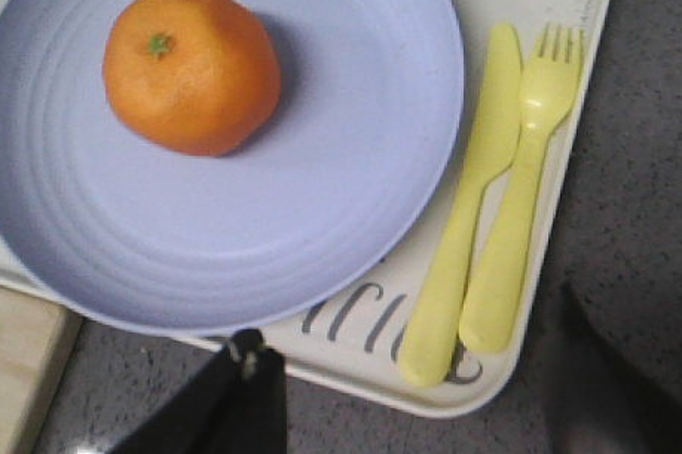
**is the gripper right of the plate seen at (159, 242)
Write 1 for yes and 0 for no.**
1

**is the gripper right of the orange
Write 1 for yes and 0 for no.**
1

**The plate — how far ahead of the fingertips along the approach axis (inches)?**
roughly 8.0 inches

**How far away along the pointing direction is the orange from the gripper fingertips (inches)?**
roughly 7.2 inches

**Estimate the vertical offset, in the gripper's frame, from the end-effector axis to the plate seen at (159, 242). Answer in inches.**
2.9 inches down

